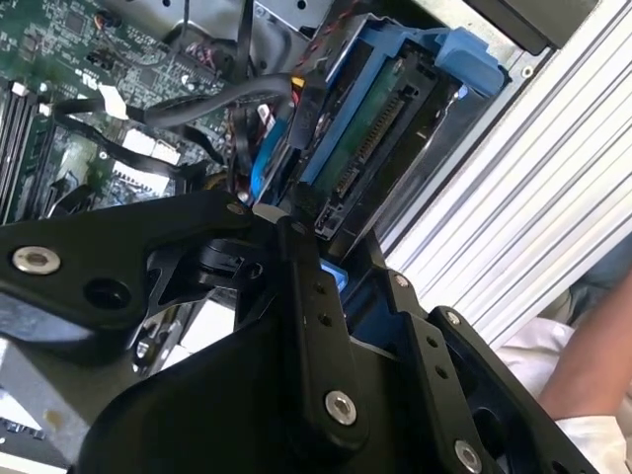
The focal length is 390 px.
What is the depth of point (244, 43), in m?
0.218
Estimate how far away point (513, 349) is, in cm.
68.3
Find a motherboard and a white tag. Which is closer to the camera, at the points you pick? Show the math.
Motherboard: at (57, 58), depth ≈ 29.5 cm
White tag: at (115, 104), depth ≈ 21.3 cm
Comparison: 21.3 < 29.5
Answer: white tag
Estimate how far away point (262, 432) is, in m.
0.063
